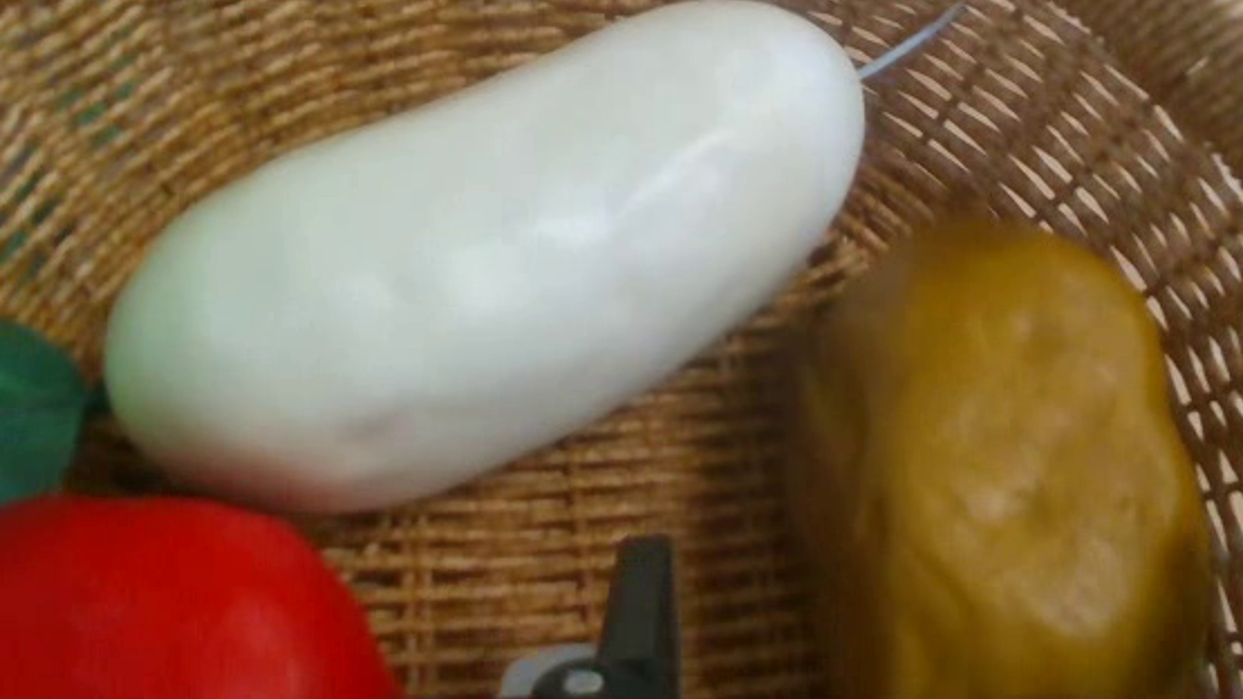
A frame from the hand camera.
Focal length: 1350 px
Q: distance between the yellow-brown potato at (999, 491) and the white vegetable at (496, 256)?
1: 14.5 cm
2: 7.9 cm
2

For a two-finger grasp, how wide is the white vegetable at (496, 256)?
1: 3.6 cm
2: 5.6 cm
2

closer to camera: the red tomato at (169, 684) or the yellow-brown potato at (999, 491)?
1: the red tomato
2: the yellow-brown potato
1

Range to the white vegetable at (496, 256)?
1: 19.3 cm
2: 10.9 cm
1

